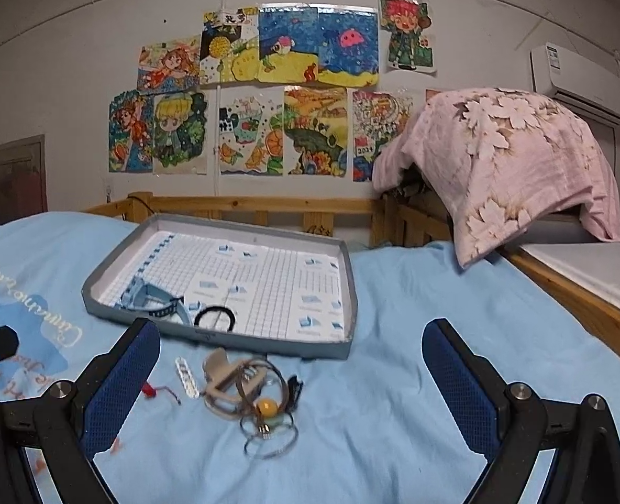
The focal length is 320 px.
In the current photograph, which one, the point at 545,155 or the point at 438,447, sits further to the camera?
the point at 545,155

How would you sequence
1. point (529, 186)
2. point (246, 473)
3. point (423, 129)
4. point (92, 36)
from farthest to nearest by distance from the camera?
point (92, 36) → point (423, 129) → point (529, 186) → point (246, 473)

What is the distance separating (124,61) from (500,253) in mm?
1585

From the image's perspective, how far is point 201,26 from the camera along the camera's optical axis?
1074 mm

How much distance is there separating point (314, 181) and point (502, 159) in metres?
0.87

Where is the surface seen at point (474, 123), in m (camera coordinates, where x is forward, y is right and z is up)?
(0.546, 0.333, 0.249)

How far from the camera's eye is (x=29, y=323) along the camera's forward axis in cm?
27.7

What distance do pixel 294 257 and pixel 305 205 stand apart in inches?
29.16

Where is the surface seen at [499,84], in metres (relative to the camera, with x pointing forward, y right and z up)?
(1.150, 0.894, 0.747)

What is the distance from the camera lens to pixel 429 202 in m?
0.94

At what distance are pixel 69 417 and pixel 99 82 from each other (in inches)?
64.72

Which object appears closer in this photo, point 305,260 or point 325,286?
point 325,286

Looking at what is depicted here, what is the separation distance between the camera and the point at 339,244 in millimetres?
553

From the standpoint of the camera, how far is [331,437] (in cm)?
22.1

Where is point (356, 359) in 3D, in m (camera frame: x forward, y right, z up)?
(0.335, 0.051, -0.117)

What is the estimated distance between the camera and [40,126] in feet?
3.81

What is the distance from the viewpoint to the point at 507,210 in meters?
0.47

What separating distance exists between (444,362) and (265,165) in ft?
4.09

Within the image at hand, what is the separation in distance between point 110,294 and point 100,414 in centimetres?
39.7

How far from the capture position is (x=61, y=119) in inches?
45.59

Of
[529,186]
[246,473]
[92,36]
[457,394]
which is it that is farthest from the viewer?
[92,36]

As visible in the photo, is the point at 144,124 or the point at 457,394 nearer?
the point at 457,394

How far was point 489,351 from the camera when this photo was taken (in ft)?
0.89
